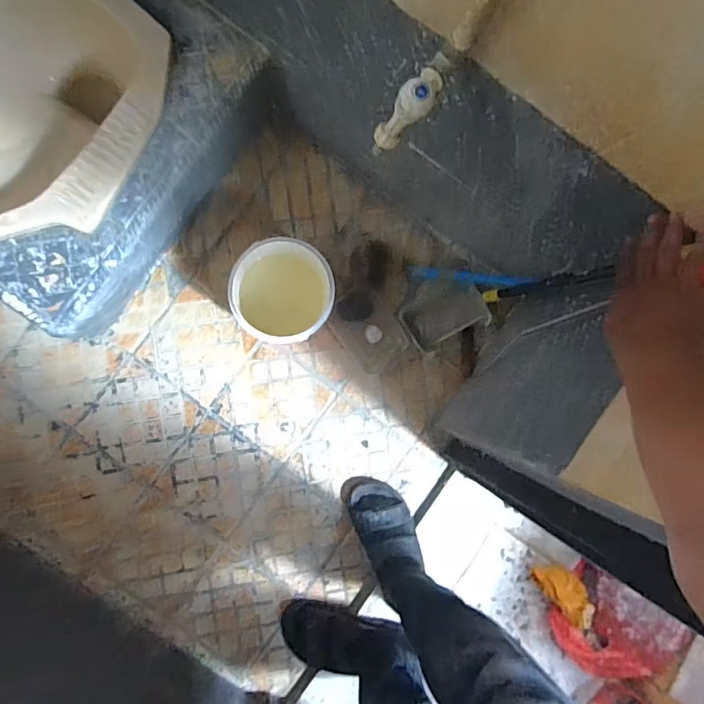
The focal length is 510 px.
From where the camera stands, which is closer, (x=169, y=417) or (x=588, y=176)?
(x=588, y=176)

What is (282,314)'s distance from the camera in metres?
0.984

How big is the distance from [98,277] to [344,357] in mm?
503

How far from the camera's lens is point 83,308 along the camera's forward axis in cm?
81.7

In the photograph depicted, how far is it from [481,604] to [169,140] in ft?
3.539

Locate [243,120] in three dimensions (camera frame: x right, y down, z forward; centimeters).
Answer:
(-22.8, -47.7, 101.8)

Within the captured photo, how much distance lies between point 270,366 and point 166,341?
220 millimetres

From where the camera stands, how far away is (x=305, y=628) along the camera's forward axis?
103.6cm

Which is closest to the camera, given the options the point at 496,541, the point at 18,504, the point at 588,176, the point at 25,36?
the point at 588,176

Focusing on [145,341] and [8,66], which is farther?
[145,341]

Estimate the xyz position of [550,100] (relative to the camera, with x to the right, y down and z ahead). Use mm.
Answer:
(225, -292, 604)

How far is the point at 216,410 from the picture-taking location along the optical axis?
103.2 centimetres

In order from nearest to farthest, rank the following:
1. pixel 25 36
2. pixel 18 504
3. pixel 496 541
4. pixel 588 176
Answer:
1. pixel 588 176
2. pixel 25 36
3. pixel 18 504
4. pixel 496 541

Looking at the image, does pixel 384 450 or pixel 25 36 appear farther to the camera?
pixel 384 450

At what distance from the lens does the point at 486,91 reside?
25.68 inches

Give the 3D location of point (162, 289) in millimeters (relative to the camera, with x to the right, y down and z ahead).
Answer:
(-392, -129, 1004)

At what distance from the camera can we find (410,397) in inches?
42.98

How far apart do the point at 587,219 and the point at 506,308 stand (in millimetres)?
370

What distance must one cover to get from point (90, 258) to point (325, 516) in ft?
2.244

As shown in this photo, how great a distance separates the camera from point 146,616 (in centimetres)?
100.2

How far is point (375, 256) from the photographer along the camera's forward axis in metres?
1.018

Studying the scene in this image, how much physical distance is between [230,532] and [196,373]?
337 mm

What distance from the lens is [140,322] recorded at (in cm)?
99.7
